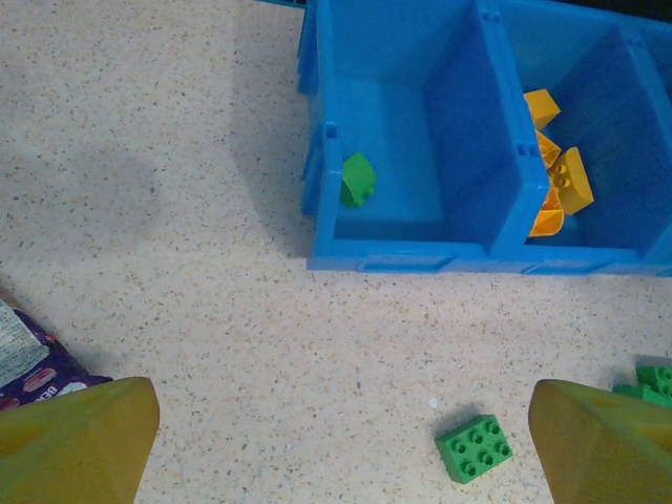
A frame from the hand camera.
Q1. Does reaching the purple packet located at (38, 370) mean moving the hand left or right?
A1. left

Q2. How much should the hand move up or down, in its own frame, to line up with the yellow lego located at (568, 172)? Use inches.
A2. down: 1.6 inches

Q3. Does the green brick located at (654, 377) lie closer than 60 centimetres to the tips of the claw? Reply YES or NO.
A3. YES

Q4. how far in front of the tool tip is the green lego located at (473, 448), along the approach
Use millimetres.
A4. 138 millimetres

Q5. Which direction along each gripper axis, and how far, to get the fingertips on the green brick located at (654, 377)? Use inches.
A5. right: 11.1 inches, then down: 7.6 inches, then forward: 8.3 inches

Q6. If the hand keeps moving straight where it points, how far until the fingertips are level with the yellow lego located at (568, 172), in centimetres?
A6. 33.5 centimetres

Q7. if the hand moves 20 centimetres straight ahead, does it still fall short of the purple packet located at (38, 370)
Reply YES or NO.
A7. NO

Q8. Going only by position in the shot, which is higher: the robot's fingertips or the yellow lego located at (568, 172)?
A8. the yellow lego located at (568, 172)

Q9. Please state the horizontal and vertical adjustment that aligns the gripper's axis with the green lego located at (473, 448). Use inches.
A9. right: 3.9 inches, then down: 7.8 inches

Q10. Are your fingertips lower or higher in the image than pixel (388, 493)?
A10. higher

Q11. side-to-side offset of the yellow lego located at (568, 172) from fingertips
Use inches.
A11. right: 8.9 inches

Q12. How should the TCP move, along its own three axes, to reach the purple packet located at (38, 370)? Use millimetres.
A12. left: 193 millimetres, then down: 112 millimetres, then forward: 124 millimetres

